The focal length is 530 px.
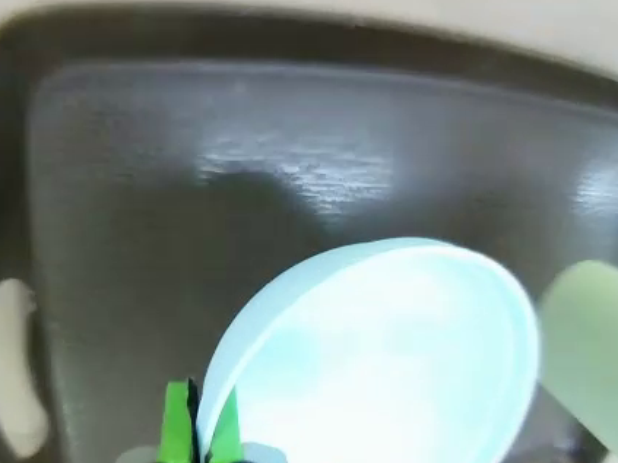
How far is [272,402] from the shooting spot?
0.157 m

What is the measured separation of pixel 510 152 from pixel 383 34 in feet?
0.333

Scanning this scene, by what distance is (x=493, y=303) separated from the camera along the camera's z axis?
0.161 meters

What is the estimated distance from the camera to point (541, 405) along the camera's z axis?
32.5 cm

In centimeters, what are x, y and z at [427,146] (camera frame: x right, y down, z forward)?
(5.6, -4.0, 24.5)

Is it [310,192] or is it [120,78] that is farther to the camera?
[310,192]

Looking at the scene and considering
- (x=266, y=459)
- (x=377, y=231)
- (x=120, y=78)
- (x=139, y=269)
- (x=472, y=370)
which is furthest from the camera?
(x=377, y=231)

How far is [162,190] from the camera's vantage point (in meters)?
0.211

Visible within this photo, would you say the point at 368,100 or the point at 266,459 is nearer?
the point at 266,459

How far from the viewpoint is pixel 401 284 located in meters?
0.155

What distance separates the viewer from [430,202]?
25.4 centimetres

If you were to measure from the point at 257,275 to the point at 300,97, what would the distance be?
0.080 m

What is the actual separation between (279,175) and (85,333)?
0.360 ft

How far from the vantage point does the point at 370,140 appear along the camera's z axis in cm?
23.5

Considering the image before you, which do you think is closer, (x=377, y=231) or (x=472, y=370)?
(x=472, y=370)

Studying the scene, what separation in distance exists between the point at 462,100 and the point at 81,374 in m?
0.220

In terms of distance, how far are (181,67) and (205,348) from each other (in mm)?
124

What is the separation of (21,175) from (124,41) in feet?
0.220

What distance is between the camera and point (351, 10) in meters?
0.218

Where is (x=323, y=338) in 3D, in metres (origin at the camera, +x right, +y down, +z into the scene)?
(0.005, 0.032, 0.157)

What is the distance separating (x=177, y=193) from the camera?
21.3 centimetres

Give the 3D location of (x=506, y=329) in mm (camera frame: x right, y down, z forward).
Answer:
(65, 31, 165)

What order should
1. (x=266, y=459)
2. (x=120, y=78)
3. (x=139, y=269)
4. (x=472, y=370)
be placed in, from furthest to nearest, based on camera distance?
(x=139, y=269) > (x=120, y=78) > (x=472, y=370) > (x=266, y=459)
